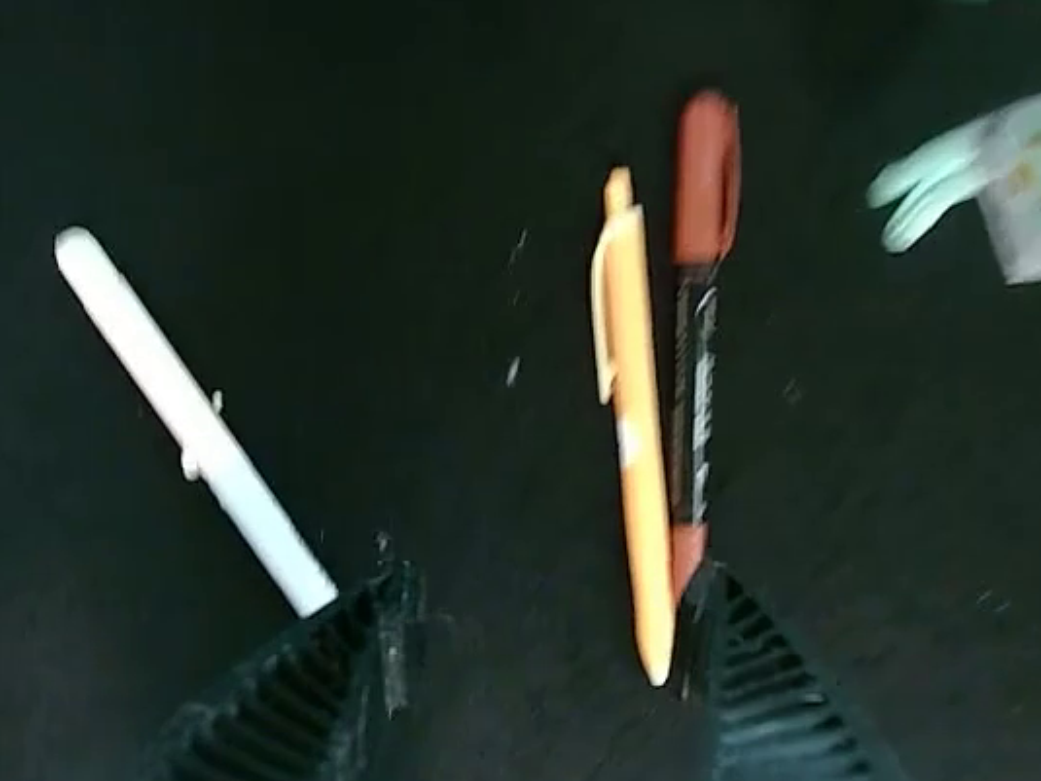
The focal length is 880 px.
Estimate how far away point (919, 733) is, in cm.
29.0
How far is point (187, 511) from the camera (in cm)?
26.7
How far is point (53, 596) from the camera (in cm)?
26.7
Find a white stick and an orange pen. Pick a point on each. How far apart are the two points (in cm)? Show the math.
White stick: pixel (115, 310), depth ≈ 25.4 cm
Orange pen: pixel (621, 261), depth ≈ 25.8 cm
Offset in the image plane ≈ 14.7 cm
Depth offset = 25.8 - 25.4 = 0.4 cm
Distance = √(offset in the image plane² + depth offset²) = √(14.7² + 0.4²) = 14.7 cm
